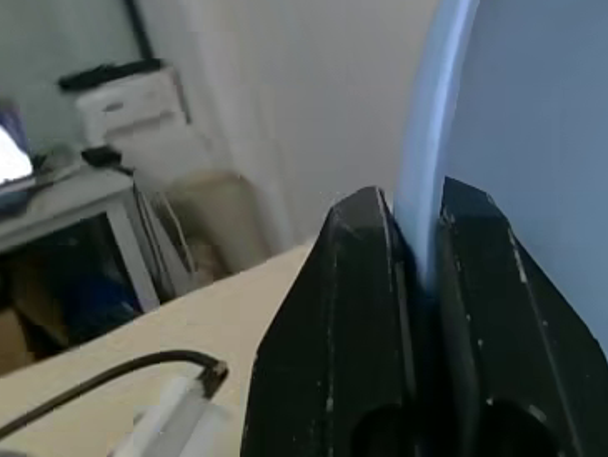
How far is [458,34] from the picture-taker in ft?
0.26

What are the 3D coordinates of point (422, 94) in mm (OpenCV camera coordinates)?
(15, -17, 81)

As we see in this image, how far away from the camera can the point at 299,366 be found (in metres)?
0.07

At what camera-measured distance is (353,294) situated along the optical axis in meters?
0.07

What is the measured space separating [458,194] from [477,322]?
0.75 inches

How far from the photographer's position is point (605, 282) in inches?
5.26

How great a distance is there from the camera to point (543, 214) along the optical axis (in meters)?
0.12

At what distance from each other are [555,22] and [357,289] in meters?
0.08

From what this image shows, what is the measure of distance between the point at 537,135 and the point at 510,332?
65 millimetres

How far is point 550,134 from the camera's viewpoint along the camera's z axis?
0.12 metres

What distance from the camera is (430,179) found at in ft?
0.25

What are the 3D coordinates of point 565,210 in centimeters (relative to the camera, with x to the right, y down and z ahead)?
(5.1, -0.3, 12.5)

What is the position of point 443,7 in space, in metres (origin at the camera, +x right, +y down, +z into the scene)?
(0.018, -0.028, 0.082)

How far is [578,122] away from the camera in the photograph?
0.422 feet

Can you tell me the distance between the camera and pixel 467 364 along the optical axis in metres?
0.07
